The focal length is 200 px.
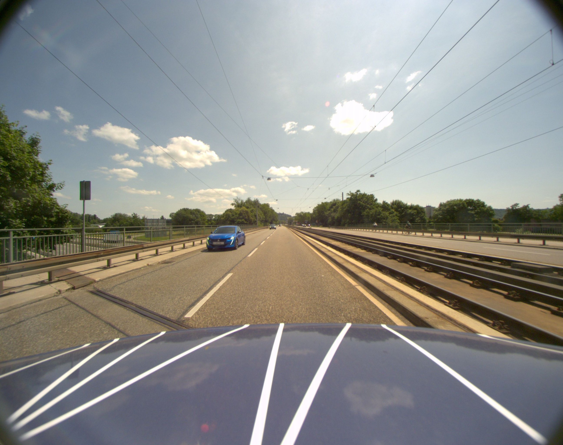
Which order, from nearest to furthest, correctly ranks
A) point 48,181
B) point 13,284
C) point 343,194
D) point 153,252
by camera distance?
point 13,284 → point 153,252 → point 48,181 → point 343,194

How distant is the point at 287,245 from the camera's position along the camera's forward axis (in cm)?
1445

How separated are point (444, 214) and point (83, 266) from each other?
9362cm

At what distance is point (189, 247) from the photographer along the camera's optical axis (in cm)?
1372

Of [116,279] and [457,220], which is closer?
[116,279]

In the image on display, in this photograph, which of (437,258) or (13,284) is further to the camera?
(437,258)

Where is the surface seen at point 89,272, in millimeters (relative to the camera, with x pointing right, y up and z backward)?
(-6639, -1637, -6800)

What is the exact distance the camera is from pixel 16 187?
8492mm

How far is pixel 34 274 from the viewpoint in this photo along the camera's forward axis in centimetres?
456

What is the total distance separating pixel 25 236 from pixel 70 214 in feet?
6.93

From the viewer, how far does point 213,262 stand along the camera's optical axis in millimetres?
8617

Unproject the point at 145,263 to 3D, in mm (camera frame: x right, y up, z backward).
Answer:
(-5770, -1628, -8334)

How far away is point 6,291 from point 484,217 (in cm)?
9578

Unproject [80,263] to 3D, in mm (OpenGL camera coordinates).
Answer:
(-5706, -1084, -5581)

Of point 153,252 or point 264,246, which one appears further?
point 264,246

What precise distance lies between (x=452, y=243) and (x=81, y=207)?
25.3 metres

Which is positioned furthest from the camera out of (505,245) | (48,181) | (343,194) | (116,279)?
(343,194)

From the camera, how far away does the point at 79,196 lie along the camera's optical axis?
931 centimetres

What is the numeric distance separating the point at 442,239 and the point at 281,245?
1673cm

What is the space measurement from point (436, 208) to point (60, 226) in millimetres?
98765

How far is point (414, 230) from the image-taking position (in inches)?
1025

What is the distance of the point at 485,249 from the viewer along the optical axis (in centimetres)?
1250

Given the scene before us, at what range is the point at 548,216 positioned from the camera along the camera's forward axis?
7633 centimetres
